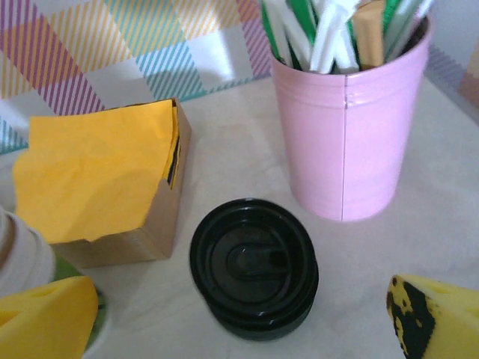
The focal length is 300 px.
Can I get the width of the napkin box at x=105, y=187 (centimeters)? 20.6 centimeters.
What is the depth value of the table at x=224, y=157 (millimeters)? 375 millimeters.
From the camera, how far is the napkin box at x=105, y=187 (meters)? 0.340 meters.
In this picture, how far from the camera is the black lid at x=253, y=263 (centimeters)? 22.7 centimeters.
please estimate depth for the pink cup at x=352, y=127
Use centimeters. 19.3 centimeters.
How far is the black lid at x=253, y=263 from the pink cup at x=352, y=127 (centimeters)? 12.3 centimeters.
